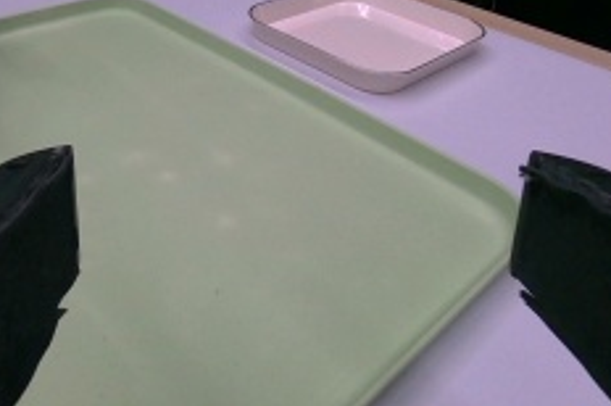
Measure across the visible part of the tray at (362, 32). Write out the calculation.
True size ≈ 16.3 cm
Opposite edges: (264, 3), (449, 64)
Apparent size = √((449 - 264)² + (64 - 3)²) = 195 px
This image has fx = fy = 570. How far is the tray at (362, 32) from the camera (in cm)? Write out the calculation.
Depth = focal length × true size / apparent size = 570 × 16.3 / 195 = 47.6 cm
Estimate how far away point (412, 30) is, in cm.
49.4
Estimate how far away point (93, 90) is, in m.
0.373
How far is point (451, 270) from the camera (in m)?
0.256
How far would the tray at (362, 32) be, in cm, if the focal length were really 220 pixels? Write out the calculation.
Depth = focal length × true size / apparent size = 220 × 16.3 / 195 = 18.4 cm
